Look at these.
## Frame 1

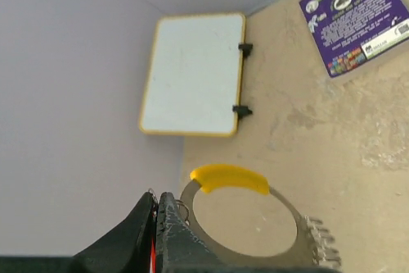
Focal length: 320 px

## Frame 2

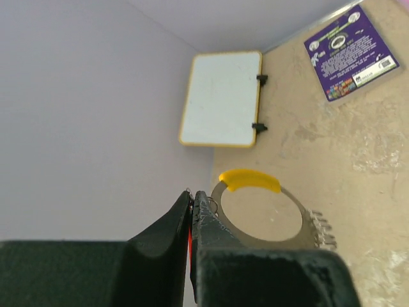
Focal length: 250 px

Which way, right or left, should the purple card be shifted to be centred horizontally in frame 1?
left
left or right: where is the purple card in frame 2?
right
